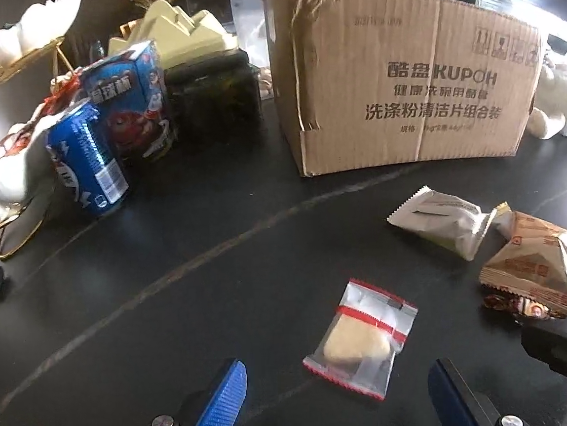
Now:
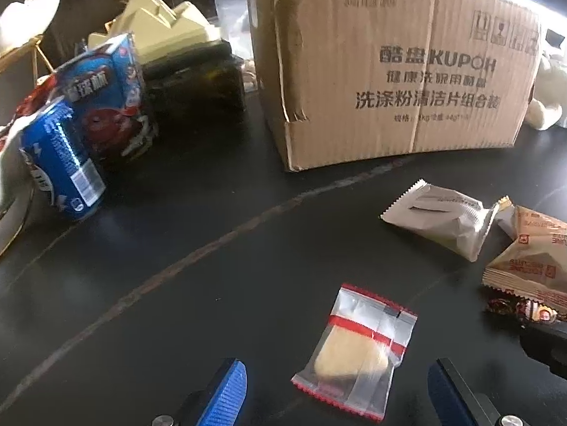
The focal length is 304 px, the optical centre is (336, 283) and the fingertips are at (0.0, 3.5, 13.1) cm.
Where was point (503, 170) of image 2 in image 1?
[504, 178]
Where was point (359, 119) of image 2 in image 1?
[368, 129]
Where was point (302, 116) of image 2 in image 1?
[316, 126]
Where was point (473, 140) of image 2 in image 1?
[475, 149]
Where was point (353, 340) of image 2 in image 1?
[358, 327]
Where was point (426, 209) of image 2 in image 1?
[428, 213]
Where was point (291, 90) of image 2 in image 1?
[306, 102]
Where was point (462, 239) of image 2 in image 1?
[461, 240]
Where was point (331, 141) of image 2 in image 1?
[343, 149]
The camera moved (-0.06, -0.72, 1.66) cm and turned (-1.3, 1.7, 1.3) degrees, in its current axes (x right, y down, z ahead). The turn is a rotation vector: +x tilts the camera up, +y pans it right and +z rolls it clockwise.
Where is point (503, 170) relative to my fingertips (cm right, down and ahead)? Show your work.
Match in image 1: (504, 178)
Lens distortion: large, but it has little effect on this depth
Corrected for the turn = (504, 178) rotated by (1.3, -1.7, -1.3) degrees = (491, 168)
Parallax in x = 491 − 503 = -12 px
Pixels from centre = 491 − 336 = 155 px
Depth = (focal length × move right − pixels from centre × move ahead) / parallax = (304 × (-0.06) − 155 × 1.66) / (-12) = (-18.24 − 257.3) / (-12) = -275.54 / (-12) = 23.0 cm
Right of the camera ≈ 15.1 cm
Down from the camera ≈ -10.1 cm
Offset = (right, down, depth) − fingertips = (15.1, -10.1, 23.0) − (0.0, 3.5, 13.1) = (15.1, -13.6, 9.9) cm
Between the fingers? no
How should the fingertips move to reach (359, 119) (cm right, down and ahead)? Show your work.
Match in image 1: (368, 129)
Lens distortion: too large to triangulate
Estimated depth ≈ 19.1 cm
Right of the camera ≈ 1.6 cm
Down from the camera ≈ -11.5 cm
Offset = (right, down, depth) − fingertips = (1.6, -11.5, 19.1) − (0.0, 3.5, 13.1) = (1.6, -15.0, 6.0) cm
Between the fingers? no
